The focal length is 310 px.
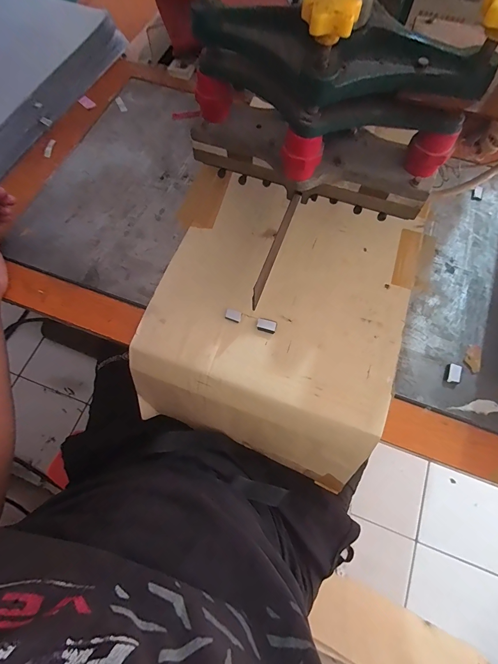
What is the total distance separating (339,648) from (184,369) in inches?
34.83

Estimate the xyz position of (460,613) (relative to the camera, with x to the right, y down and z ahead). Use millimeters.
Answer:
(651, 865, 965)

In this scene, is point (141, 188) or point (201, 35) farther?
point (141, 188)

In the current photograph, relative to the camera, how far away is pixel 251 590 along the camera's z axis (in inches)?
10.84

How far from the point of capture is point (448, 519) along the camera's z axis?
104.7cm

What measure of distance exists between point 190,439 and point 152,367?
10.9 cm

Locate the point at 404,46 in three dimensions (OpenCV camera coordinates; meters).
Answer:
(0.120, -0.221, 0.243)

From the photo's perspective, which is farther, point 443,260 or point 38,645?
point 443,260

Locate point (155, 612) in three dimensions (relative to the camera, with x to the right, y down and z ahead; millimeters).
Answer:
(-67, 200, 223)

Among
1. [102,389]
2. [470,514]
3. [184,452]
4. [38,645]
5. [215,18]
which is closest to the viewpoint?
[38,645]

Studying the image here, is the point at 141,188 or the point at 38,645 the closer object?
the point at 38,645

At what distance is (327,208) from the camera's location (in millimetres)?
450

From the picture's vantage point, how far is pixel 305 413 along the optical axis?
35.7cm

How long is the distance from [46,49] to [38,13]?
7.0 centimetres

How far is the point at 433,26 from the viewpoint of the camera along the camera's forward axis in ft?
0.95

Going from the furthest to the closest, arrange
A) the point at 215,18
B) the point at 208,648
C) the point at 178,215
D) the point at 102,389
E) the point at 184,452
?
the point at 102,389 > the point at 178,215 > the point at 184,452 > the point at 215,18 > the point at 208,648

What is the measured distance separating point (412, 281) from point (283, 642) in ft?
1.30

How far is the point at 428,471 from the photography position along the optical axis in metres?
1.07

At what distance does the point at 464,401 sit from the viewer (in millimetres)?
350

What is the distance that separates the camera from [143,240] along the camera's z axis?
44.1 cm

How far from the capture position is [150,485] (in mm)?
318

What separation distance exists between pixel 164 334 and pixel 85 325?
0.10m

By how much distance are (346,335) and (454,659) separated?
1101 mm
